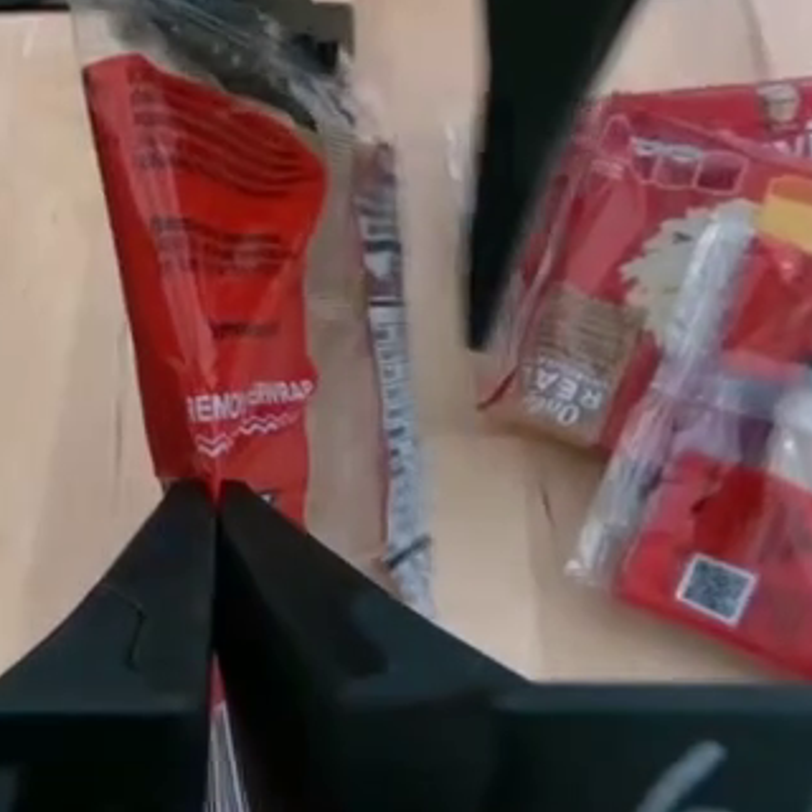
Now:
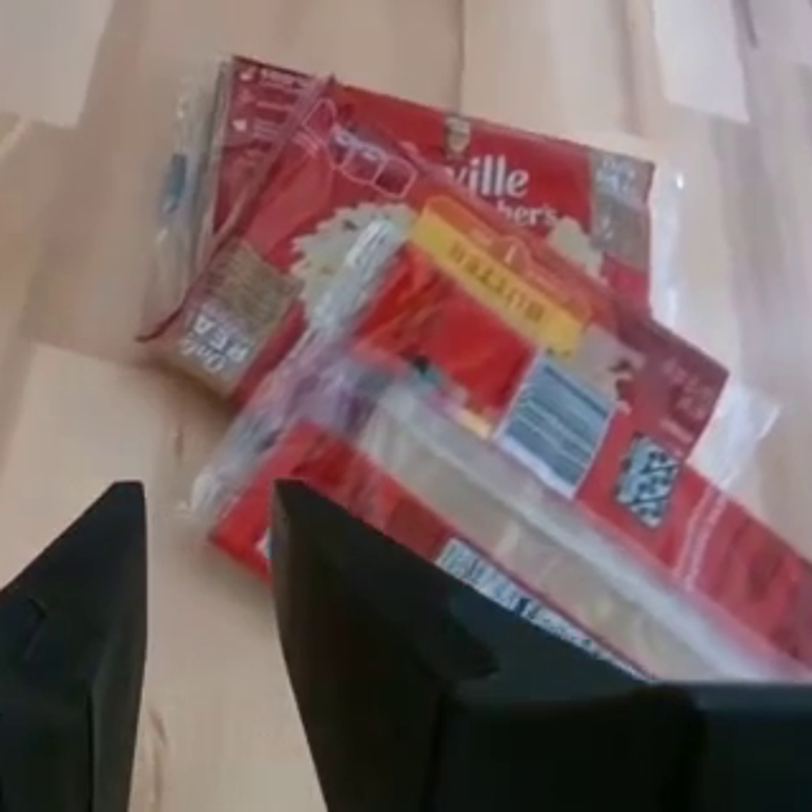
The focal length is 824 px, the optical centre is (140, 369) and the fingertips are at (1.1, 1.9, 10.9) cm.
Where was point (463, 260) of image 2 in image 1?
out of view
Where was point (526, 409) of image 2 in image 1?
out of view
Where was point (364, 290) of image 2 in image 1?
[720, 299]
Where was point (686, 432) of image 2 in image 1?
out of view
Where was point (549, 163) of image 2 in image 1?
out of view
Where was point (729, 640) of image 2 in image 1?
out of view
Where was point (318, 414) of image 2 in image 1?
[704, 444]
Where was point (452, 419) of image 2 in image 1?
out of view
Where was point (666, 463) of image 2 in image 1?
out of view
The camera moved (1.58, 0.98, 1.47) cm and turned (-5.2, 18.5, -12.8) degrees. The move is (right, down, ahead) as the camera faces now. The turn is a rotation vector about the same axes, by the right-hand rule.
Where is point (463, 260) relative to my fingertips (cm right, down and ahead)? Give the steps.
In image 1: out of view, so can't triangulate
Depth by eye ≈ 24.3 cm
Right of the camera = (x - centre x) * depth / focal length = (463 - 140) * 24.3 / 824 = 9.5 cm
Down from the camera = (y - centre y) * depth / focal length = (260 - 369) * 24.3 / 824 = -3.2 cm
From the fingertips = (right, down, depth) - fingertips = (9.5, -3.2, 24.3) - (1.1, 1.9, 10.9) = (8.4, -5.1, 13.4) cm
Between the fingers? no
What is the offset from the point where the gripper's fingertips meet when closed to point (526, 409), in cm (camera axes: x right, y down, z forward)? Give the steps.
In image 1: out of view, so can't triangulate
Depth by eye ≈ 23.1 cm
Right of the camera = (x - centre x) * depth / focal length = (526 - 140) * 23.1 / 824 = 10.8 cm
Down from the camera = (y - centre y) * depth / focal length = (409 - 369) * 23.1 / 824 = 1.1 cm
From the fingertips = (right, down, depth) - fingertips = (10.8, 1.1, 23.1) - (1.1, 1.9, 10.9) = (9.7, -0.8, 12.2) cm
Between the fingers? no
